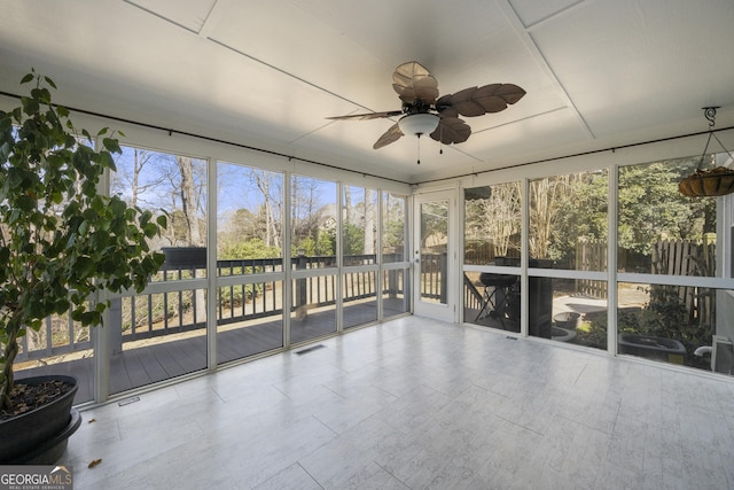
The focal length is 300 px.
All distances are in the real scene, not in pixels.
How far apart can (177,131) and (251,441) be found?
2.68 metres

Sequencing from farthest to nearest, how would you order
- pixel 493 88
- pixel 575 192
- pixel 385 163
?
pixel 385 163, pixel 575 192, pixel 493 88

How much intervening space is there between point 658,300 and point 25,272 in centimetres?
526

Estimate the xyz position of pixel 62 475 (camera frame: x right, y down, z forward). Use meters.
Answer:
(-1.69, 1.28, 1.66)

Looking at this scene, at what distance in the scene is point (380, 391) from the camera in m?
2.60

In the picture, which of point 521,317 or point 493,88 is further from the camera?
point 521,317

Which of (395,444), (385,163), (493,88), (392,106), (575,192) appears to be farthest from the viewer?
(385,163)

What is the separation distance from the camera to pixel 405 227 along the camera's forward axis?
17.4 ft

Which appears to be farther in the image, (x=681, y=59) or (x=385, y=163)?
(x=385, y=163)

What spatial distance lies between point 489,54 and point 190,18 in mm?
1667

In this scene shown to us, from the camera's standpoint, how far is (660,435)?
2008 millimetres

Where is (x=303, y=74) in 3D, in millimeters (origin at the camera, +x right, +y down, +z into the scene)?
(-431, -1157, 2021)

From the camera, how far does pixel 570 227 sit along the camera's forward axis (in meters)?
3.68

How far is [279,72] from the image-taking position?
79.3 inches

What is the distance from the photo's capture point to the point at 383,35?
163 centimetres

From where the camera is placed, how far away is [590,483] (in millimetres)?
1614

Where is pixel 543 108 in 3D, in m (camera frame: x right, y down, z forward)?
(1.50, -1.16, 2.55)

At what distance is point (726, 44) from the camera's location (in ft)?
5.60

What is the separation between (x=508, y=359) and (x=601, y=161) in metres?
2.49

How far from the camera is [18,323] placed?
1.64 m

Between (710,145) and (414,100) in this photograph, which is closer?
(414,100)

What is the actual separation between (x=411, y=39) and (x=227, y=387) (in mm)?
3054

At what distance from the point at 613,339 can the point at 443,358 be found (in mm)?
1940
